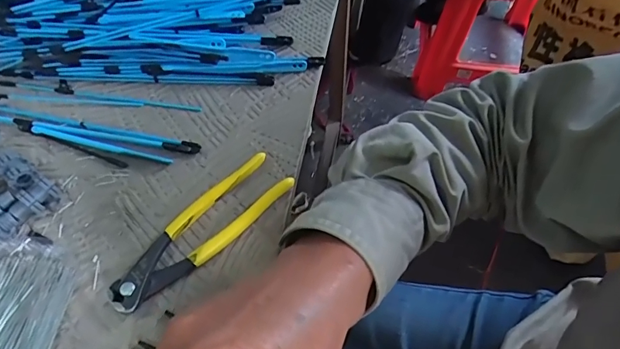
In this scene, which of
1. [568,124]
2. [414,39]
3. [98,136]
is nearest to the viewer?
[568,124]

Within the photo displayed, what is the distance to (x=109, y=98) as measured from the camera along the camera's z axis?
1.420 feet

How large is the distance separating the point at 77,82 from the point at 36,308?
228 millimetres

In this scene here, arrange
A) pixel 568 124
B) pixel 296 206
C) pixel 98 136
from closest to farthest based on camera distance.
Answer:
pixel 568 124
pixel 98 136
pixel 296 206

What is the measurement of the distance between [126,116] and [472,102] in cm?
31.7

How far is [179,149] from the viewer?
40.0 cm

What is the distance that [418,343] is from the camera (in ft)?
1.64

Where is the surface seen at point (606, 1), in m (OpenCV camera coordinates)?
(0.475, -0.277, 0.698)

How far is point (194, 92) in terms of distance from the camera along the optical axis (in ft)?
1.44

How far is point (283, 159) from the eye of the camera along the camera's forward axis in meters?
0.40

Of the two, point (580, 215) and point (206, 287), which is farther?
point (206, 287)

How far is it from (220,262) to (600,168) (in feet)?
0.88

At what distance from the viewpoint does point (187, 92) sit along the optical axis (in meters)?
0.44

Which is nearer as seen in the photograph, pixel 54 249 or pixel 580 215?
pixel 580 215

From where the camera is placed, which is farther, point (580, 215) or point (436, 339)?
point (436, 339)

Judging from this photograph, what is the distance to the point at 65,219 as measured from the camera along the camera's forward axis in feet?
1.23

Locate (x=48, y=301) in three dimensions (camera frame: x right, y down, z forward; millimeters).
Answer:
(-202, 98, 336)

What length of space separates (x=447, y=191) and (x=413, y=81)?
1095 millimetres

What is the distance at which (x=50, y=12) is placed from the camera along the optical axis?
42.8 cm

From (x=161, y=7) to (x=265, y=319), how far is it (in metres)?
0.37

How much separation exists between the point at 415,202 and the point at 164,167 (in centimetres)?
23.8

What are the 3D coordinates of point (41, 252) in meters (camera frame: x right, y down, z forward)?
(-0.219, 0.063, 0.355)

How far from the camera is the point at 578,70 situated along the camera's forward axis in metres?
0.27
